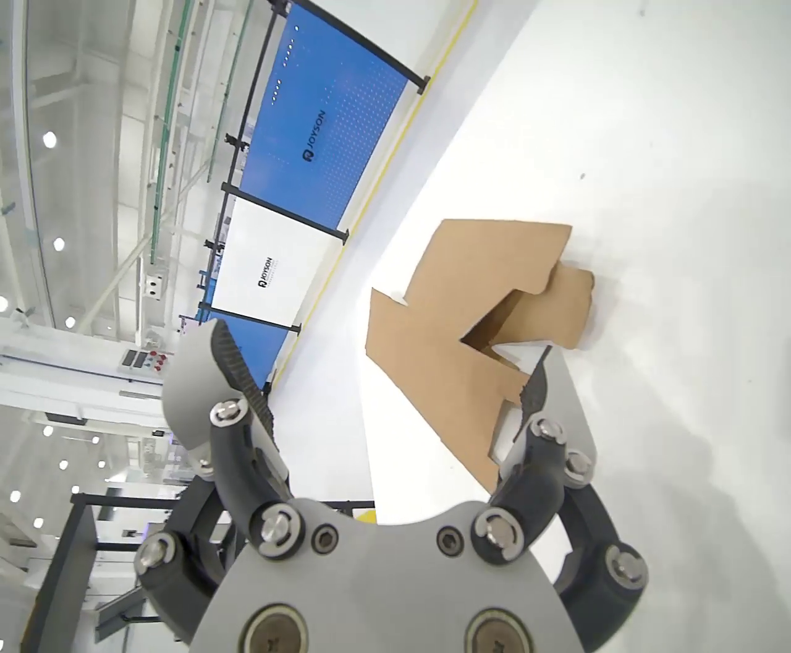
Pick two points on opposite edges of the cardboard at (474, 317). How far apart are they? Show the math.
Actual size ~ 16.0 cm
Endpoints: (420, 413), (528, 223)
Size in the image = sqrt((528 - 420)**2 + (413 - 223)**2) = 219 px
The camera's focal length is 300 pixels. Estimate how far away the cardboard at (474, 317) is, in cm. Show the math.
Distance from the camera = focal length * actual size / size in the image = 300 * 16.0 / 219 = 21.9 cm
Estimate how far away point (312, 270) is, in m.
3.021
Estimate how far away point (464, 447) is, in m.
0.198
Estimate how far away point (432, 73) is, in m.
1.975
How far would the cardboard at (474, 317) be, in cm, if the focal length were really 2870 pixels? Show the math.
Distance from the camera = focal length * actual size / size in the image = 2870 * 16.0 / 219 = 209.7 cm
